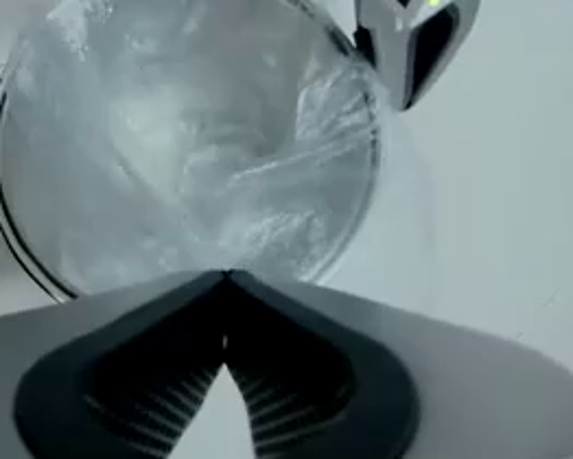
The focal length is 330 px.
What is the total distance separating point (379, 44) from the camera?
174mm

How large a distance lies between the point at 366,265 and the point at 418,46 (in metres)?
0.352

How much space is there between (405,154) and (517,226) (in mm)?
267

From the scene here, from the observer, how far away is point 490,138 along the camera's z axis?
1.948ft

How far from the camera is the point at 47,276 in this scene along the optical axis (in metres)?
0.155

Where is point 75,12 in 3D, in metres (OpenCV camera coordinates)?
(-0.142, -0.138, 0.158)

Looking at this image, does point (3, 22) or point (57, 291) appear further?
point (3, 22)

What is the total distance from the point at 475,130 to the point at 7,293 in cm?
83.1

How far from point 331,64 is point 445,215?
16.95 inches

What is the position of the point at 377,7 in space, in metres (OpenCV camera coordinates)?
(0.054, -0.114, 0.148)

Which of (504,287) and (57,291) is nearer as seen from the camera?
(57,291)

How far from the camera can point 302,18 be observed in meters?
0.202

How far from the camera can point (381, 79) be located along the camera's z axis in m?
0.202

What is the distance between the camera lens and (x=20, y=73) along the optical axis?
14.6cm

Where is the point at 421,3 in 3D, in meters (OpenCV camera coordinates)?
(0.059, -0.086, 0.109)

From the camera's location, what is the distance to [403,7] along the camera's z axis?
0.384 ft

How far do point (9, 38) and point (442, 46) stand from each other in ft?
2.195

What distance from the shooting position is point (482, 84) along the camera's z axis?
0.605 meters

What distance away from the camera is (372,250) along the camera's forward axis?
51.9 centimetres

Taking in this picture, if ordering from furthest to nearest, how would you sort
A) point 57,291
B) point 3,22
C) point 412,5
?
1. point 3,22
2. point 57,291
3. point 412,5

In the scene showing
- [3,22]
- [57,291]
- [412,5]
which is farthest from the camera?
[3,22]

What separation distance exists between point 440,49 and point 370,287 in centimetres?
37.2
